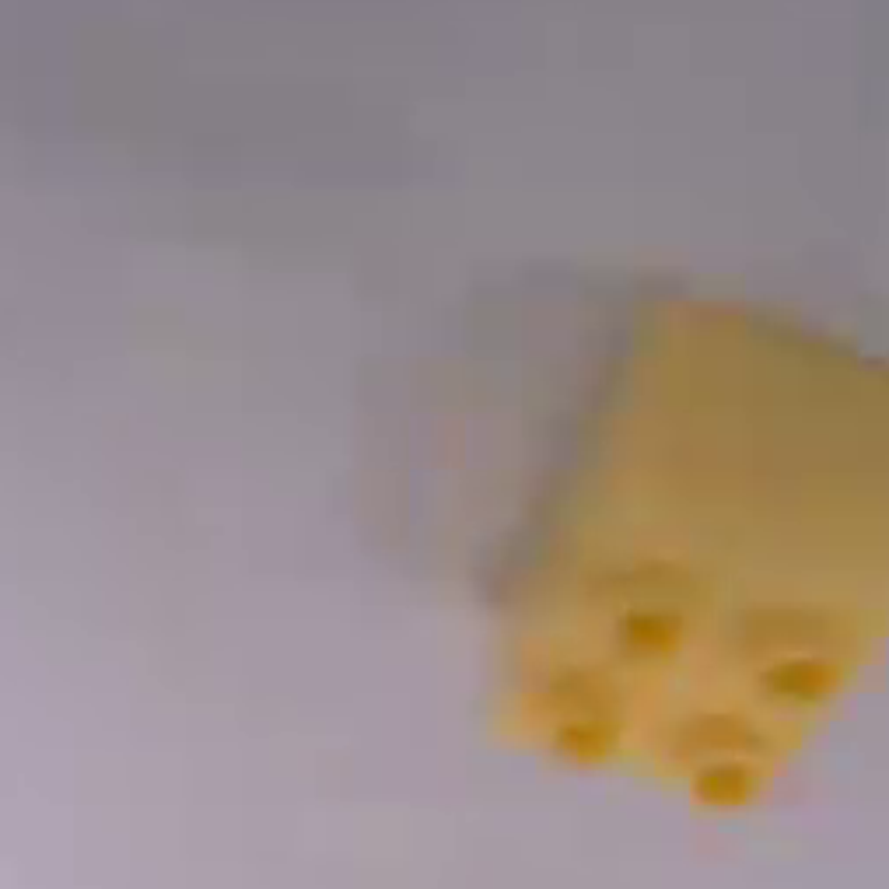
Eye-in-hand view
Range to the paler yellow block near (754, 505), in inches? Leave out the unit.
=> 5.0
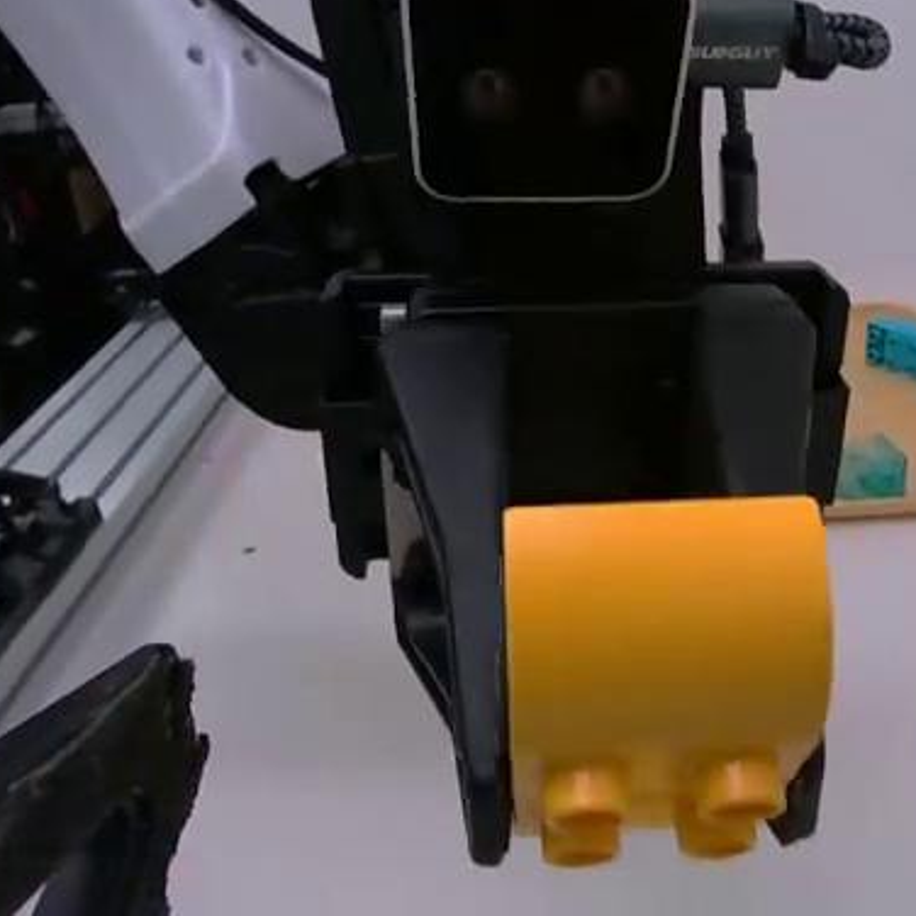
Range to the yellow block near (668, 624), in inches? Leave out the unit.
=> 3.4
